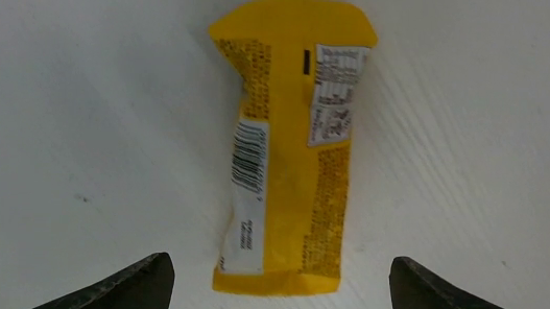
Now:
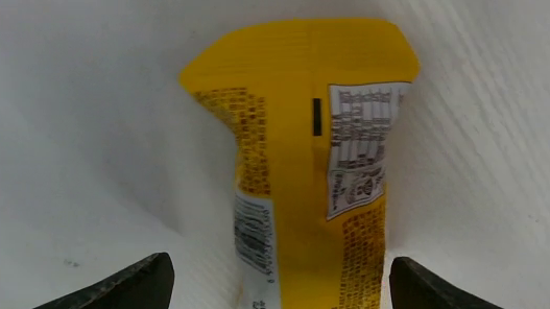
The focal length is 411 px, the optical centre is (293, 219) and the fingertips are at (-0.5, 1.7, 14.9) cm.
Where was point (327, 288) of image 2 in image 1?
[302, 213]
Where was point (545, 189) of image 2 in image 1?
[467, 149]
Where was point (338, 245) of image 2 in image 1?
[314, 170]
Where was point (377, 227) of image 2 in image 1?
[343, 164]
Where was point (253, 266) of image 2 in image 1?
[245, 187]
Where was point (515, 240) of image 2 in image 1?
[445, 190]
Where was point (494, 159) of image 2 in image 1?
[429, 122]
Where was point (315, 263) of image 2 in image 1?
[295, 186]
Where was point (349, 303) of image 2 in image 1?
[318, 231]
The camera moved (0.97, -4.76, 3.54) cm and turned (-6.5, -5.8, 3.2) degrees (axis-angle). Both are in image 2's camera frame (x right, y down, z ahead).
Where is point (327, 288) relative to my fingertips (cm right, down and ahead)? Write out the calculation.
Match in image 1: (302, 213)
Lens distortion: small
Without the rotation = (302, 213) rotated by (6.5, 5.8, -3.2) degrees = (342, 164)
Disparity in y = 164 − 288 = -124 px
Pixels from centre = 164 − 219 = -55 px
Depth = (focal length × move down − pixels from centre × move ahead) ÷ disparity = (411 × (-4.76) − (-55) × 3.54) ÷ (-124) = (-1956.36 − (-194.7)) ÷ (-124) = -1761.66 ÷ (-124) = 14.2 cm
Right of the camera = (x − centre x) × depth ÷ focal length = (327 − 293) × 14.2 ÷ 411 = 1.2 cm
Down from the camera = (y − centre y) × depth ÷ focal length = (288 − 219) × 14.2 ÷ 411 = 2.4 cm
From the fingertips = (right, down, depth) − fingertips = (1.2, 2.4, 14.2) − (-0.5, 1.7, 14.9) = (1.7, 0.7, -0.7) cm
Between the fingers? yes
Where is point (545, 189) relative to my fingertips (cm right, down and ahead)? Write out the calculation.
Match in image 1: (467, 149)
Lens distortion: small
Without the rotation = (467, 149) rotated by (6.5, 5.8, -3.2) degrees = (518, 83)
Disparity in y = 83 − 189 = -106 px
Pixels from centre = 83 − 219 = -136 px
Depth = (focal length × move down − pixels from centre × move ahead) ÷ disparity = (411 × (-4.76) − (-136) × 3.54) ÷ (-106) = (-1956.36 − (-481.44)) ÷ (-106) = -1474.92 ÷ (-106) = 13.9 cm
Right of the camera = (x − centre x) × depth ÷ focal length = (545 − 293) × 13.9 ÷ 411 = 8.5 cm
Down from the camera = (y − centre y) × depth ÷ focal length = (189 − 219) × 13.9 ÷ 411 = -1.0 cm
From the fingertips = (right, down, depth) − fingertips = (8.5, -1.0, 13.9) − (-0.5, 1.7, 14.9) = (9.0, -2.7, -1.0) cm
Between the fingers? no
